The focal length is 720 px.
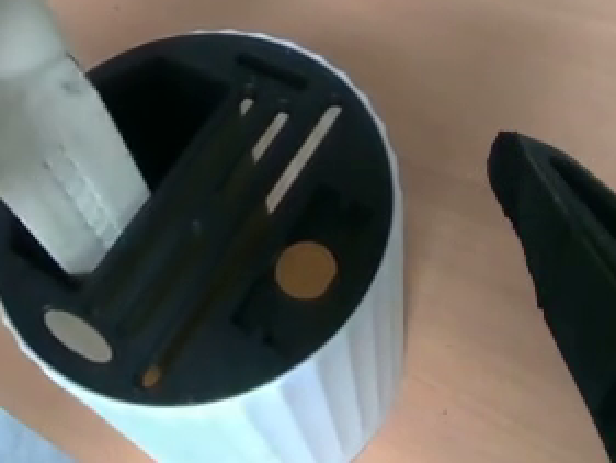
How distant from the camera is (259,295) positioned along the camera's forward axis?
0.231 metres

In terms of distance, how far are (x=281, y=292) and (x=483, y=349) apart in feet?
0.723

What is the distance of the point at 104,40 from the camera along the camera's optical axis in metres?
0.556

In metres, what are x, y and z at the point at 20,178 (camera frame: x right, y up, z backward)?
(-0.090, 0.016, -0.214)

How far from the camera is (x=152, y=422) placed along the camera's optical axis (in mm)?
234

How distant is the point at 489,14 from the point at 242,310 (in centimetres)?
37.0

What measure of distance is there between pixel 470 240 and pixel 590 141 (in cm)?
9.9

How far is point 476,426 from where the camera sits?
0.404m

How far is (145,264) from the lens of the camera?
0.234 meters

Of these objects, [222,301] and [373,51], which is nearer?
[222,301]

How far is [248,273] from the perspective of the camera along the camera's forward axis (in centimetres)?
23.4

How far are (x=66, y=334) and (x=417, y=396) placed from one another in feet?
0.769

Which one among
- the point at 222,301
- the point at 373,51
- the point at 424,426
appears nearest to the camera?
the point at 222,301

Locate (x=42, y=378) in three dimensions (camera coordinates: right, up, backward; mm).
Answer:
(-165, -92, -434)

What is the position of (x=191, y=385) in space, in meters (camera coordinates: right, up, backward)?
(-0.036, -0.047, -0.221)

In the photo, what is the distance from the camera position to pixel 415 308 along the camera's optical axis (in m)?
0.433

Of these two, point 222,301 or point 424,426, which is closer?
point 222,301

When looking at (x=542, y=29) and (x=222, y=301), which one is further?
(x=542, y=29)

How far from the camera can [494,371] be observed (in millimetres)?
415

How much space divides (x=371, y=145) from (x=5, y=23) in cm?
12.4

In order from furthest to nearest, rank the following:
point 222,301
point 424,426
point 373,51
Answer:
point 373,51
point 424,426
point 222,301

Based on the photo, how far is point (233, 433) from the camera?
0.253 meters

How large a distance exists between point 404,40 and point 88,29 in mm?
254
